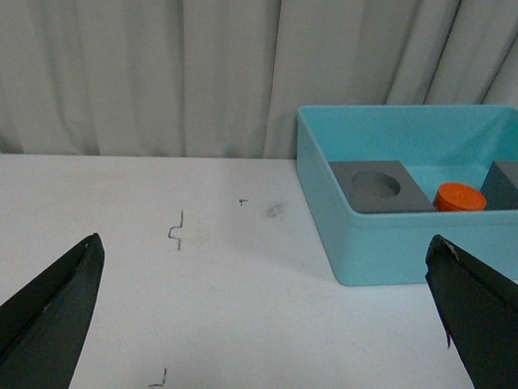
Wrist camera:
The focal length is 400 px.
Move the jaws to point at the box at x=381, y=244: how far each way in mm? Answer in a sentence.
I'd say 141 mm to the right and 188 mm down.
